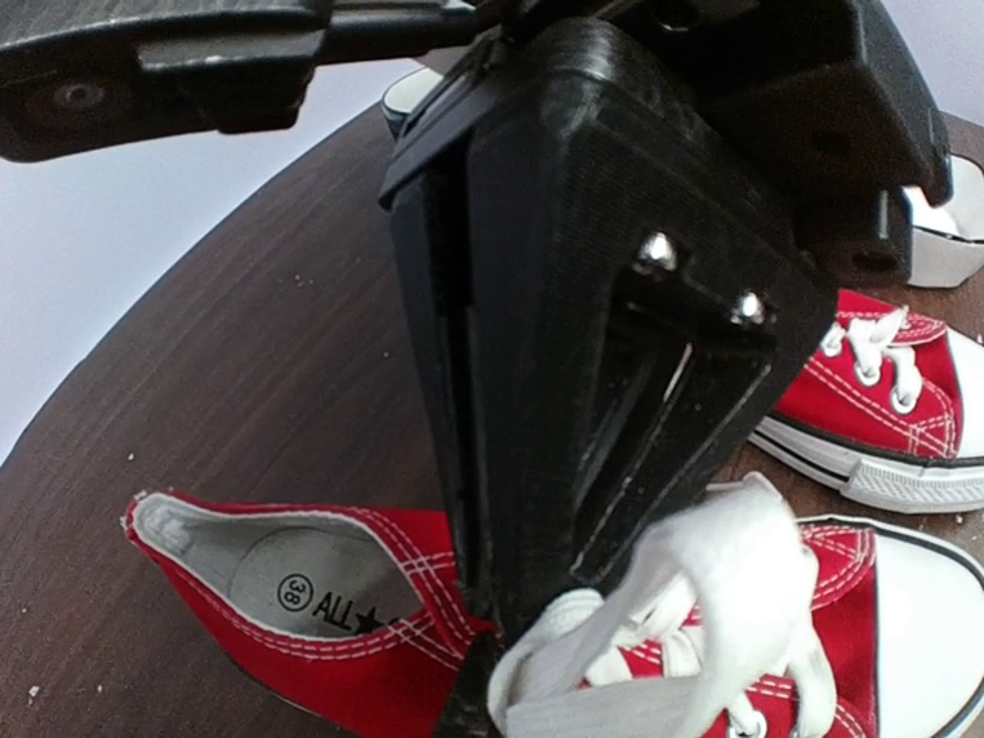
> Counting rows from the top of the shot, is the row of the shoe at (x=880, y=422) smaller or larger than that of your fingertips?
smaller
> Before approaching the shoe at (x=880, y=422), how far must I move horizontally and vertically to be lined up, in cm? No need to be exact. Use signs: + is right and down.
12, -2
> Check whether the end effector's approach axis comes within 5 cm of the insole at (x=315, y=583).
no
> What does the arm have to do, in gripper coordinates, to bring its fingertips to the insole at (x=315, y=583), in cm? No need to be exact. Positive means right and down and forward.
-6, 4, 5
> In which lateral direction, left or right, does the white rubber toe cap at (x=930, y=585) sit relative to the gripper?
right
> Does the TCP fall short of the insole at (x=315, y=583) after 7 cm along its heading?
no
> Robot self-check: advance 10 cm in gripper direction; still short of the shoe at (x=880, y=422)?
no
